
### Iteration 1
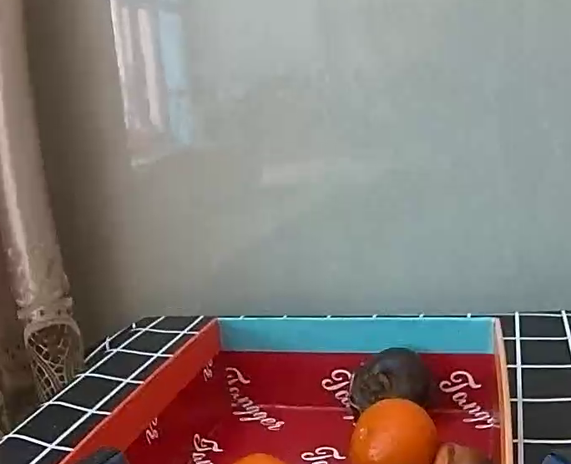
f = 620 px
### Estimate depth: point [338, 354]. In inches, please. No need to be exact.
14 in

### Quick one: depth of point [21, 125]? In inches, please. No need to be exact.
22 in

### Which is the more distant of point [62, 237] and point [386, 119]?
point [62, 237]

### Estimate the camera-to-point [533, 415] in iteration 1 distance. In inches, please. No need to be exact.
13 in

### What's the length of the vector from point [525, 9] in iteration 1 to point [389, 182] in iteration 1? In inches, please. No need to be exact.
8 in


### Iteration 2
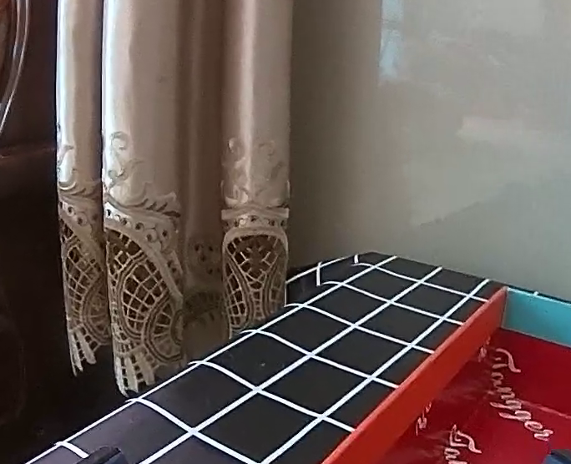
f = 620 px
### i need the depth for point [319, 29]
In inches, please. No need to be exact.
22 in

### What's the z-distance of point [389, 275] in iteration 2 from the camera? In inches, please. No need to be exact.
18 in

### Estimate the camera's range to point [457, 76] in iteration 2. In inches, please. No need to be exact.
19 in

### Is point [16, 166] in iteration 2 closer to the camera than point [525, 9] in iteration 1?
nope

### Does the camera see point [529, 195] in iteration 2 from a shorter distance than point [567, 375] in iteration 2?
nope

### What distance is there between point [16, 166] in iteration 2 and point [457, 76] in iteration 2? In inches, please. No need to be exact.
16 in

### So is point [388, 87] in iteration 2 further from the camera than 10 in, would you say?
yep

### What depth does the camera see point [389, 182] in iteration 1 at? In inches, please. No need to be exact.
21 in

